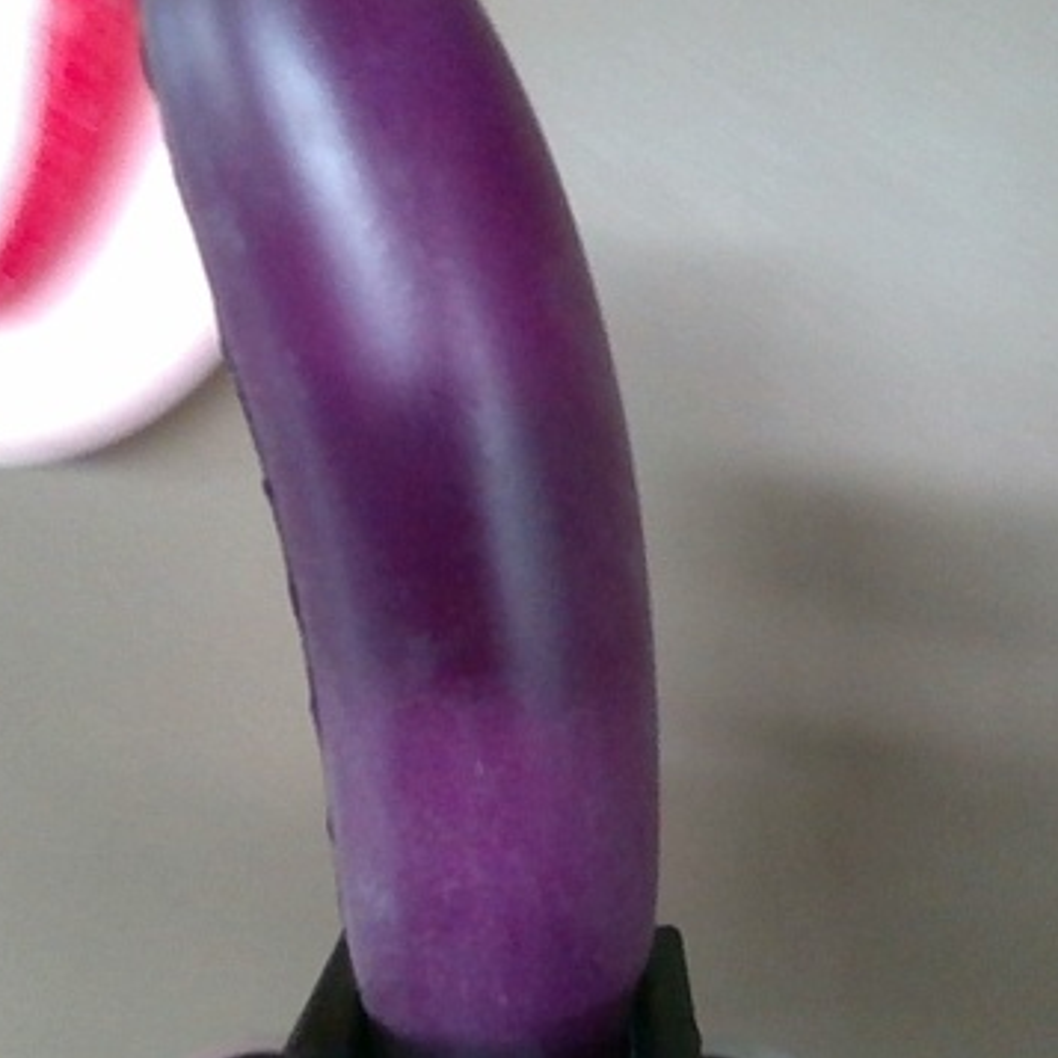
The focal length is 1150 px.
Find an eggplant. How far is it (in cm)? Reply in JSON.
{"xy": [398, 274], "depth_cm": 9.3}
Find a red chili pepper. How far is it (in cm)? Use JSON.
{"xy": [87, 75], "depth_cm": 28.7}
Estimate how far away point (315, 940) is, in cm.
33.6
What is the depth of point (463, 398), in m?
0.10
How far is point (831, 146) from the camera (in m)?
0.27
